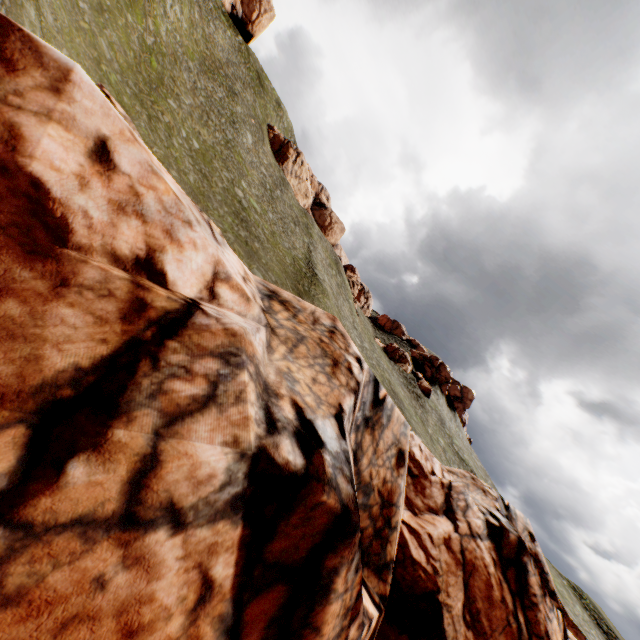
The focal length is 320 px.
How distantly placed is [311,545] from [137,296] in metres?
4.30

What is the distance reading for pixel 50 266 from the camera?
11.1ft

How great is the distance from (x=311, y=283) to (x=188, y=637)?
3268 cm

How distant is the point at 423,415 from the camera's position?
167ft

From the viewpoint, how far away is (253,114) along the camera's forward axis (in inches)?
2132

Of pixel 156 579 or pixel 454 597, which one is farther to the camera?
pixel 454 597

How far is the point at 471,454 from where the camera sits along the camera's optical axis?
64.3 metres

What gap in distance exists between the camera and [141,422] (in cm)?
364

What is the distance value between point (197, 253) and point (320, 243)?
51.6m

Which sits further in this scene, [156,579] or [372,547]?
[372,547]

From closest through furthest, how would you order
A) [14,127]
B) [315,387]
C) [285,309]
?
[14,127]
[315,387]
[285,309]

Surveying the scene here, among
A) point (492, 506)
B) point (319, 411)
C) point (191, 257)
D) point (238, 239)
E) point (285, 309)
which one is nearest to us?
point (191, 257)

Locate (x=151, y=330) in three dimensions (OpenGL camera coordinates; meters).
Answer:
(-2.08, -0.13, -3.96)

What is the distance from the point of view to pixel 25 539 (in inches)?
106

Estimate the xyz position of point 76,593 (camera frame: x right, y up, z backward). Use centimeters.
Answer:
(-220, -247, -289)

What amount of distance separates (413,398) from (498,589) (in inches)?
1594

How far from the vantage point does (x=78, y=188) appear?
3.64 m

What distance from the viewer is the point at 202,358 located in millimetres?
4250

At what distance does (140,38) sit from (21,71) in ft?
106

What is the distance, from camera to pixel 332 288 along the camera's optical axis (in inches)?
1797

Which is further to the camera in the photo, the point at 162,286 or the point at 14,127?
the point at 162,286

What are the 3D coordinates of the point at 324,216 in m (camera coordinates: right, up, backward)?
(0.93, 21.31, -65.88)

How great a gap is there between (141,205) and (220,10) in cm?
7817
